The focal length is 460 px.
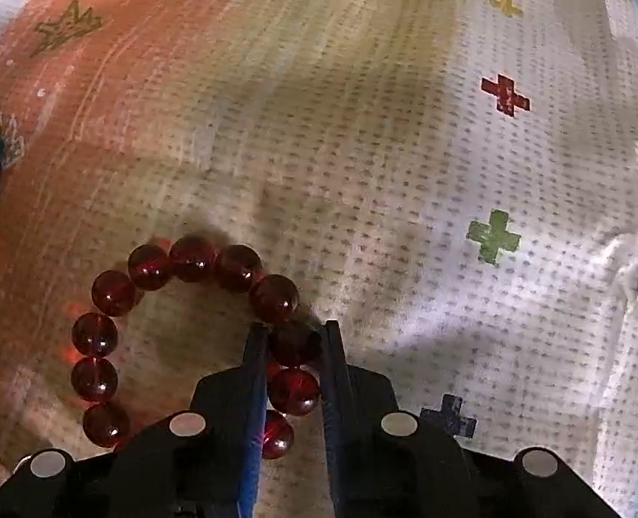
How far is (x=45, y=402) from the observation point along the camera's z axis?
113 mm

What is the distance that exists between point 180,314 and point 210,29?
0.371ft

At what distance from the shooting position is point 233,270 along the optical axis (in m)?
0.123

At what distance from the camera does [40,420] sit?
111 millimetres

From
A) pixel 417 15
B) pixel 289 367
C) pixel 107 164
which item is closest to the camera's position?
pixel 289 367

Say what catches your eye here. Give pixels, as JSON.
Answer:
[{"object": "red bracelet", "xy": [155, 266]}]

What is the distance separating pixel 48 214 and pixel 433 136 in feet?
0.431

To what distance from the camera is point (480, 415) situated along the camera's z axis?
0.117 m

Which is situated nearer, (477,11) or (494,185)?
(494,185)

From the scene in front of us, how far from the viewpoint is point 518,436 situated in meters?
0.115

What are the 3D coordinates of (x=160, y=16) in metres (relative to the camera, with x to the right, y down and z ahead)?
(-0.067, -0.102, 0.164)

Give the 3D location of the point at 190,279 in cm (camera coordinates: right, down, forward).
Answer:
(-3.6, 0.6, 12.4)

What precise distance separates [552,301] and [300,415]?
0.267ft

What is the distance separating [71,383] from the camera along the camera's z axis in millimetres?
112

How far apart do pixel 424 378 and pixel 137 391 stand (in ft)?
0.259

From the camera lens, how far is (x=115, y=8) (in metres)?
0.167

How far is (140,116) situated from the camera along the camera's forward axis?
14.5cm

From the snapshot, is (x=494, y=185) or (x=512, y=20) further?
(x=512, y=20)
